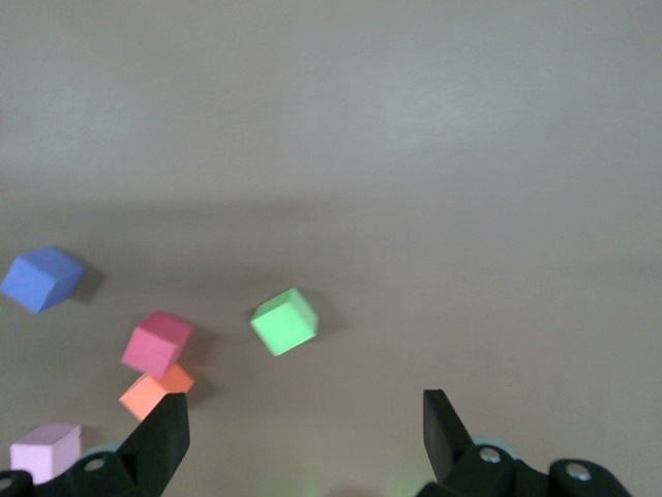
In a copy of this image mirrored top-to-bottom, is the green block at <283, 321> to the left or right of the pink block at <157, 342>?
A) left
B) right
B
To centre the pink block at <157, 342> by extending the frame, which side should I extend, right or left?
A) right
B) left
B
